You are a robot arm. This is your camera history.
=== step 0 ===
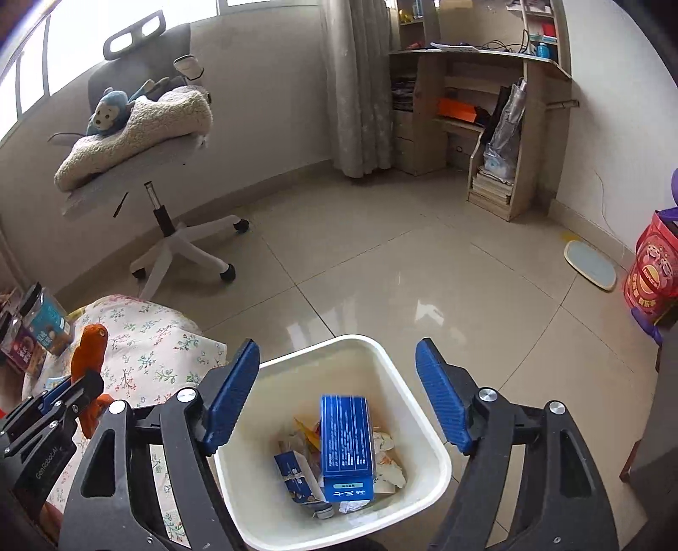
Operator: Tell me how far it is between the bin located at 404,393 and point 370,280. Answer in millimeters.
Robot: Around 537 millimetres
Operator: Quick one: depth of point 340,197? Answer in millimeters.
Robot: Around 1204 millimetres
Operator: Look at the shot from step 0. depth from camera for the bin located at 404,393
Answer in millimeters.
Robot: Around 251 millimetres
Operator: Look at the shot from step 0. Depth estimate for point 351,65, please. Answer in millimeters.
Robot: Around 875 millimetres
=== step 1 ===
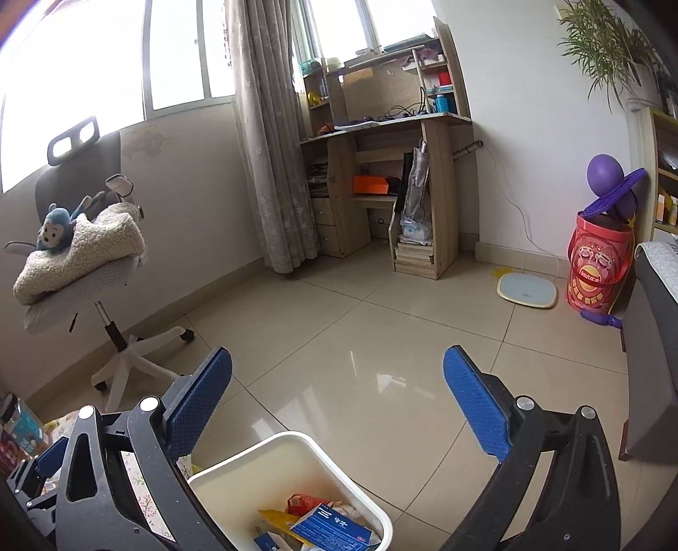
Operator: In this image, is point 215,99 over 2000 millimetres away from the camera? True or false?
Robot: False
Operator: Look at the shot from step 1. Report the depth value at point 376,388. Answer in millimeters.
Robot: Around 684 millimetres
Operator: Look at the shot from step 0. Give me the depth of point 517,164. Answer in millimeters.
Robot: Around 763 millimetres
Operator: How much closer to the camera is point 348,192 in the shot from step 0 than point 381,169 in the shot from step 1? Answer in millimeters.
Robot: 187 millimetres
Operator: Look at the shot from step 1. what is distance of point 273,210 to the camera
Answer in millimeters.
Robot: Around 1240 millimetres
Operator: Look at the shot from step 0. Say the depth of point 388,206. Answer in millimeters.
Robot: Around 1107 millimetres
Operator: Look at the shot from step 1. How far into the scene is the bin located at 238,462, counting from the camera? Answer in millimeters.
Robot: Around 278 millimetres
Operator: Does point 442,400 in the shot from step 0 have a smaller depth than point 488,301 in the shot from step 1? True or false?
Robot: True
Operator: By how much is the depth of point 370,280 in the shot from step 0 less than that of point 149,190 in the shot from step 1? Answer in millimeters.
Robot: 228 millimetres
